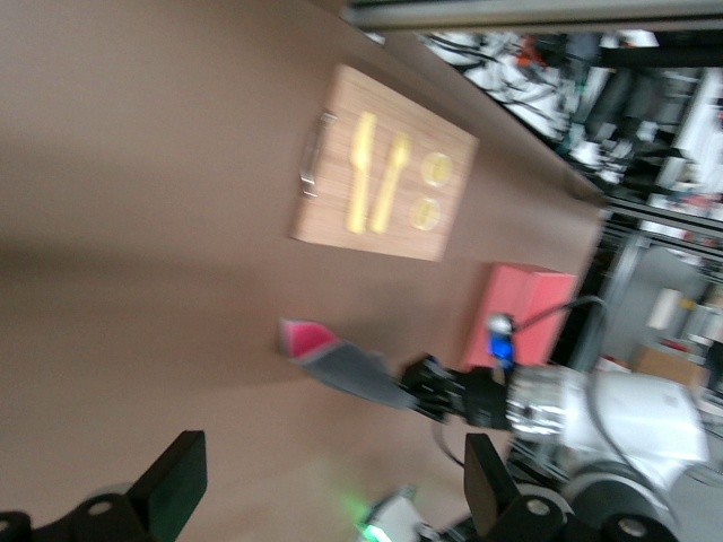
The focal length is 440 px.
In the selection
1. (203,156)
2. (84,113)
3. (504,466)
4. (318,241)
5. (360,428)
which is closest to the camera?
(504,466)

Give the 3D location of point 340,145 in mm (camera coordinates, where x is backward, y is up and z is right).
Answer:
(-606, 181, -34)

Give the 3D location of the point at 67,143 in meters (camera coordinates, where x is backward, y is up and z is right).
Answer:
(-0.403, 0.123, -0.277)

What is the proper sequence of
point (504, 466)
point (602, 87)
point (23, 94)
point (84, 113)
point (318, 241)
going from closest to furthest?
point (504, 466), point (23, 94), point (84, 113), point (318, 241), point (602, 87)

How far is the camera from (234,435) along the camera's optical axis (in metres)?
0.67

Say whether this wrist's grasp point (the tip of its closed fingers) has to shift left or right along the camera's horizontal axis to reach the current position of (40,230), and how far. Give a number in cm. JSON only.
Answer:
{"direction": "left", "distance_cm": 29.9}

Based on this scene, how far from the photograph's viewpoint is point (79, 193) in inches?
16.68

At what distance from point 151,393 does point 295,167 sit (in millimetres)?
344

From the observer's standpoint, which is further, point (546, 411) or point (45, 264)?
point (546, 411)

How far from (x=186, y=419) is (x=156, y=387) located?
7.7 cm

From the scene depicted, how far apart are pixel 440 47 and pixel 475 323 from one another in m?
0.65

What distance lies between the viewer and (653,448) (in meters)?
0.51

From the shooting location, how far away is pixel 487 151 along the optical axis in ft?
2.85

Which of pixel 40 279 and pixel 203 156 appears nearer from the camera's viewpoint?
pixel 40 279

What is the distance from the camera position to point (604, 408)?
538 mm

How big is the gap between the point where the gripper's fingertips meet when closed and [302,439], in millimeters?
672

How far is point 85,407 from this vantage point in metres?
0.50

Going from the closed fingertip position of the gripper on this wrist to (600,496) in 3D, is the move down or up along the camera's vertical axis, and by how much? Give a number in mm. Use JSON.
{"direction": "down", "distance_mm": 189}

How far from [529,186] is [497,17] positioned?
664 mm

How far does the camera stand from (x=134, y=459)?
0.57 meters

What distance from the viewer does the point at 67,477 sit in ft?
1.69

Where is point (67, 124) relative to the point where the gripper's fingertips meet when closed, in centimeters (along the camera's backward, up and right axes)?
(-23.4, 20.1, -26.3)

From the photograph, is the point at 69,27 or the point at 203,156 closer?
the point at 69,27

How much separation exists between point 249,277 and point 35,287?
0.23 meters

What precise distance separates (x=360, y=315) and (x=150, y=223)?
0.40 m

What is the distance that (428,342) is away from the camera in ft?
3.18

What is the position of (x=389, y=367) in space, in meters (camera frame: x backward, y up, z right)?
(-0.896, -0.187, 0.049)
